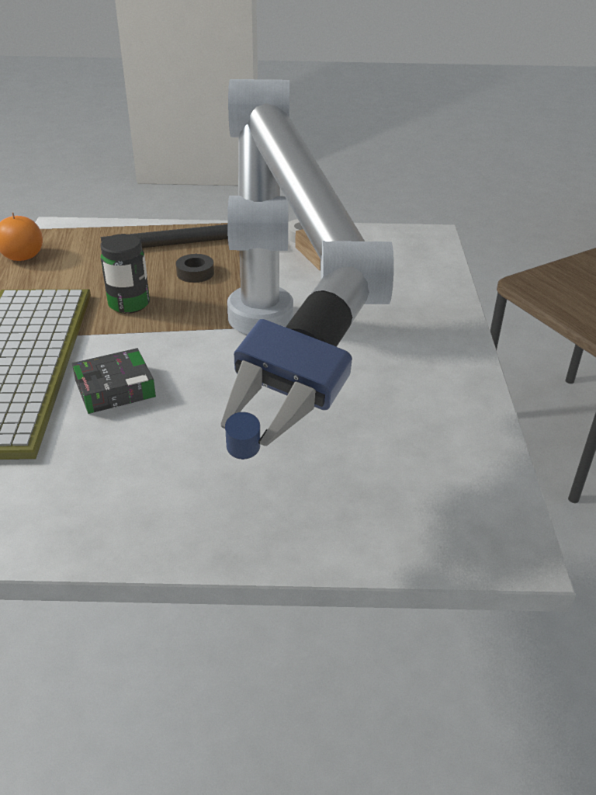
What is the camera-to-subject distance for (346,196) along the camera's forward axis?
3.56m

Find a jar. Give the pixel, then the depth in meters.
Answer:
[124,273], 1.077 meters

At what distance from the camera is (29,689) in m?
1.60

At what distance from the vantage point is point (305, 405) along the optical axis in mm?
746

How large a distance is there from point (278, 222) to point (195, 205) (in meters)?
2.58

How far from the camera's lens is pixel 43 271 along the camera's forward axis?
3.992 feet

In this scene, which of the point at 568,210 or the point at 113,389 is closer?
the point at 113,389

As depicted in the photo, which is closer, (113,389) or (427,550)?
(427,550)

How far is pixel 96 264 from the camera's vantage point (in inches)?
48.70

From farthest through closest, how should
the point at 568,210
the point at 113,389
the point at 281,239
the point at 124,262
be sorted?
1. the point at 568,210
2. the point at 124,262
3. the point at 281,239
4. the point at 113,389

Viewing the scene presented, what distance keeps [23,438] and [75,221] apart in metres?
0.60

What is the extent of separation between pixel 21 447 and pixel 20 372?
0.14 meters

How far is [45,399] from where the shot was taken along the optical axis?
3.090 ft

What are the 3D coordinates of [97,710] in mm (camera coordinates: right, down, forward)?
(-403, 629, 1567)

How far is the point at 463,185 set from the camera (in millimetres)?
3672

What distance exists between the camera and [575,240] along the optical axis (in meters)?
3.24

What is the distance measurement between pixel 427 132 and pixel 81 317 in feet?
11.63

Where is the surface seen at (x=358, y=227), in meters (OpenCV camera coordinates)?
(0.106, -0.294, 1.353)
